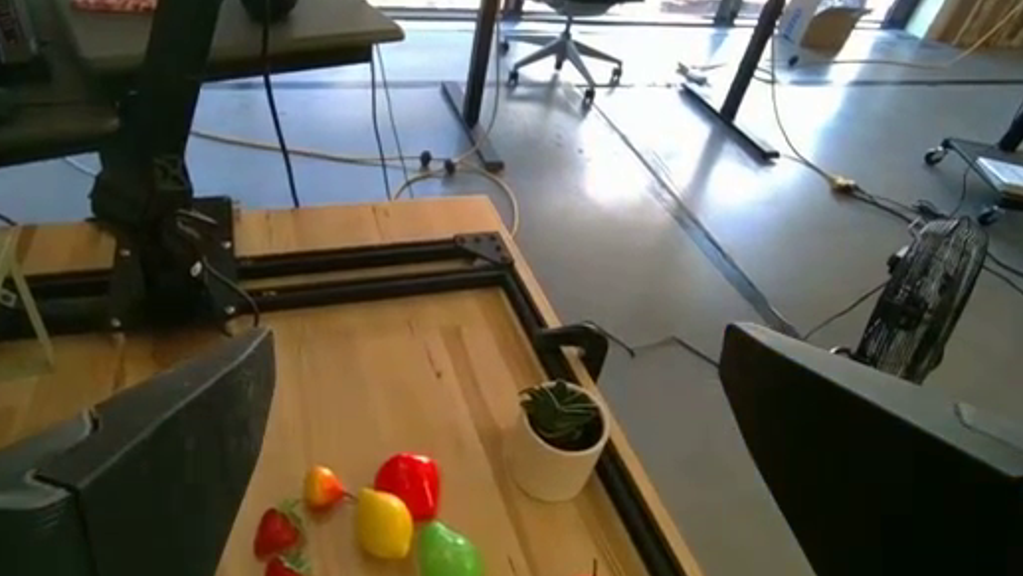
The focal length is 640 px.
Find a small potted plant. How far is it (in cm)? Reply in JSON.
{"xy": [558, 438], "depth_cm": 53.1}
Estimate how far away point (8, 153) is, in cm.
77.9
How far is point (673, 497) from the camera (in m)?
1.533
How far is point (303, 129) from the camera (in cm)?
268.6
